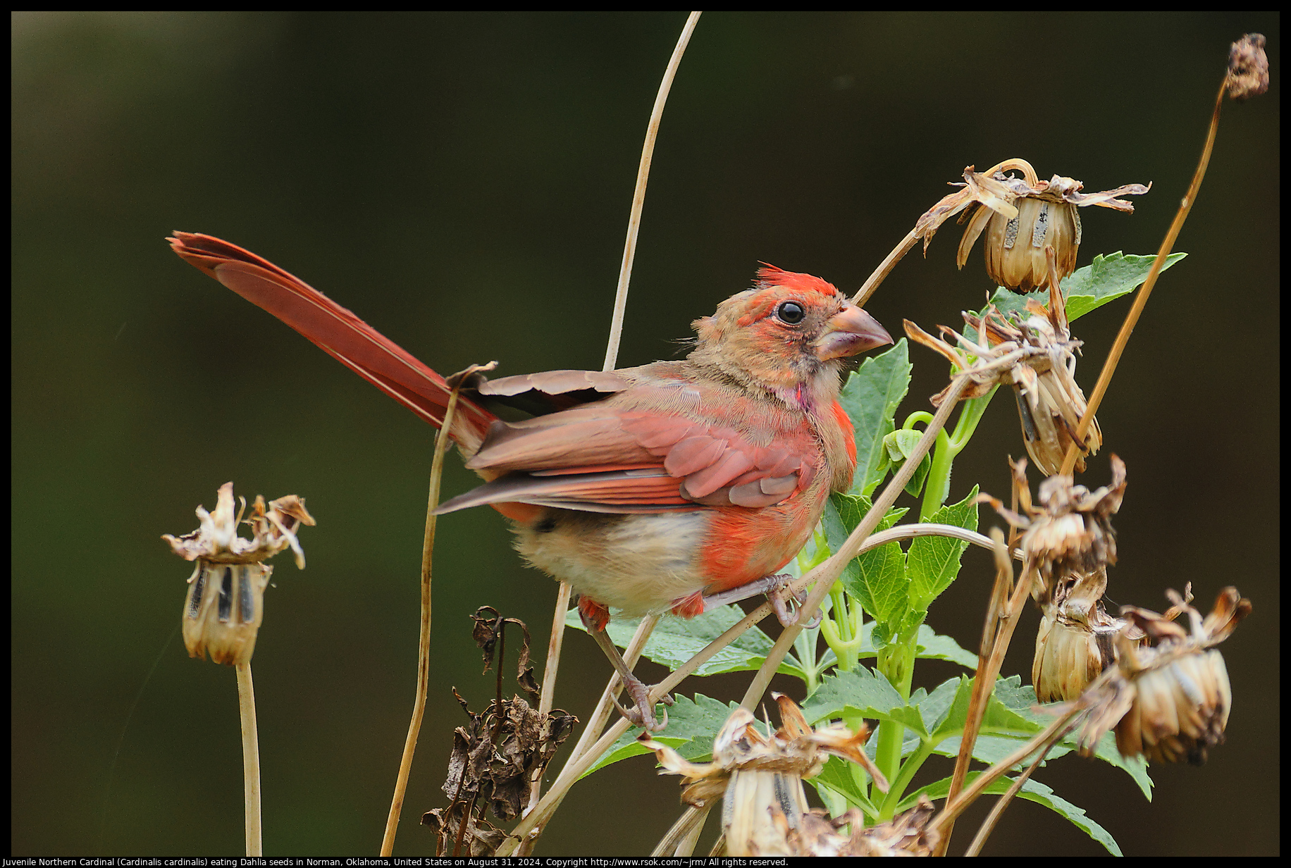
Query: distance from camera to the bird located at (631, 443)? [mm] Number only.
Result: 422
